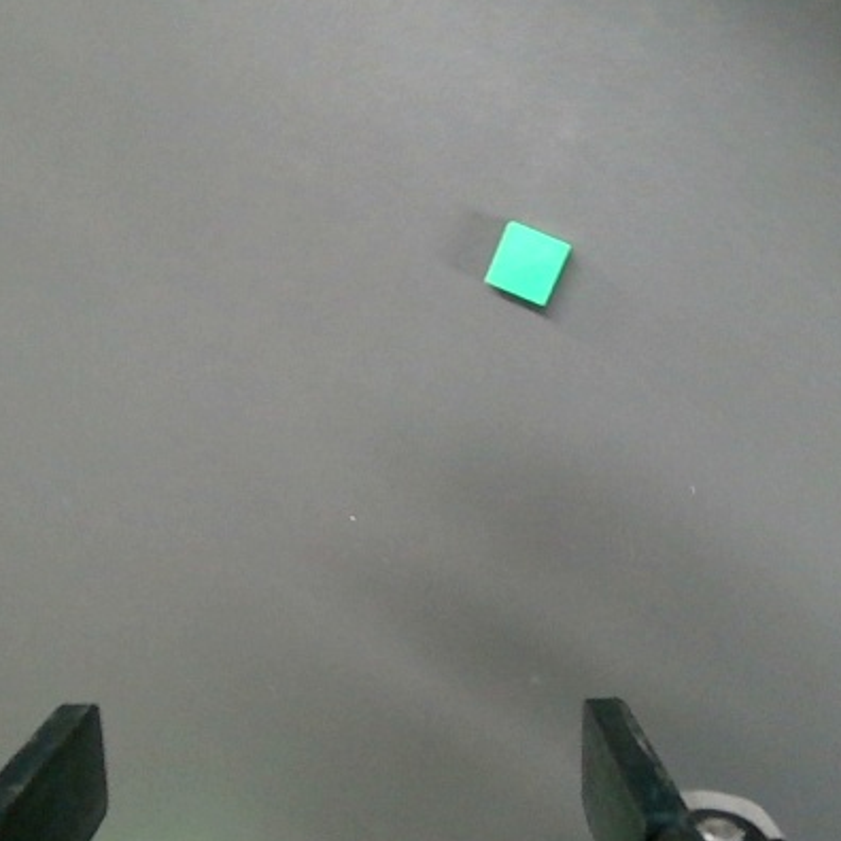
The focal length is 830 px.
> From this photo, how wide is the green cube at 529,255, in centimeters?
3.9 centimeters
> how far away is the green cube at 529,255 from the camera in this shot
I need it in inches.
17.8 inches
